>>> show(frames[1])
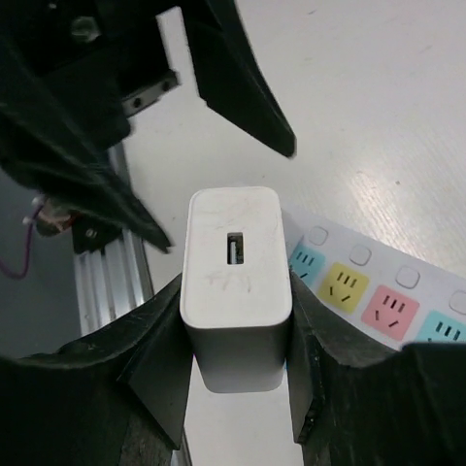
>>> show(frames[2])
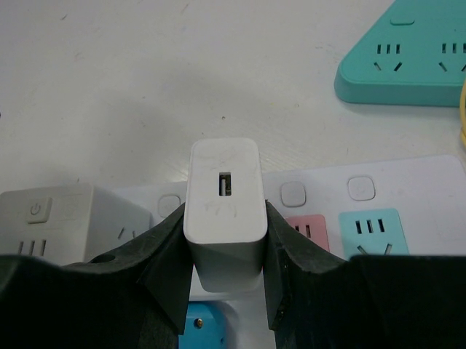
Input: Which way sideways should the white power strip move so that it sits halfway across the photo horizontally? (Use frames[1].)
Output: Left.
